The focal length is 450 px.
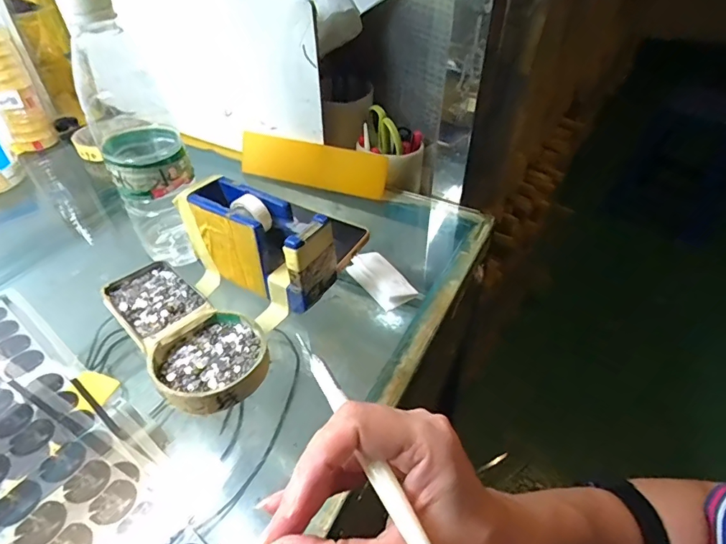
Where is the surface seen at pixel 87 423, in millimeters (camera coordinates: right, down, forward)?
(-190, 104, 318)

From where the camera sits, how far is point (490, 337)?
116.0 centimetres

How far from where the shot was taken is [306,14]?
446 mm

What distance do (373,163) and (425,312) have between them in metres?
0.216

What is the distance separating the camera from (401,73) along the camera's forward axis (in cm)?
55.9

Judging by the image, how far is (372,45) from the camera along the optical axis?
55.8cm

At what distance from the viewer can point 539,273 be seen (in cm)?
103.9

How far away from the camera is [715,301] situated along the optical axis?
4.455 ft

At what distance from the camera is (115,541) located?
0.262 meters

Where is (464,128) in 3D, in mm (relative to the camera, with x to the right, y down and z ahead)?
(105, -148, 463)

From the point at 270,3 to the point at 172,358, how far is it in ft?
1.179

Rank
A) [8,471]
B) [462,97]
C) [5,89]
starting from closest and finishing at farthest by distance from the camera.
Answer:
[8,471] < [462,97] < [5,89]

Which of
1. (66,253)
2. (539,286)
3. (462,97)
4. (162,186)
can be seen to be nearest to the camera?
(162,186)

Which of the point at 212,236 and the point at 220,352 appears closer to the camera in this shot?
the point at 220,352

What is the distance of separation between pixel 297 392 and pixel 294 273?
0.757ft

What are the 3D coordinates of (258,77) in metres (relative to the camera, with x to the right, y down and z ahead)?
(-0.121, -0.226, 0.532)

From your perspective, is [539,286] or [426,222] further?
[539,286]

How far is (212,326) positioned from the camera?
375 millimetres

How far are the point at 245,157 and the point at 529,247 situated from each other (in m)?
0.662

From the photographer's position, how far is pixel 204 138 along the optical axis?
0.631 m

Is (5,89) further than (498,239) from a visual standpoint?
No

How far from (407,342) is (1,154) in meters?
0.544

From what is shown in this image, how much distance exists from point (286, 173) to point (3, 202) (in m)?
0.337
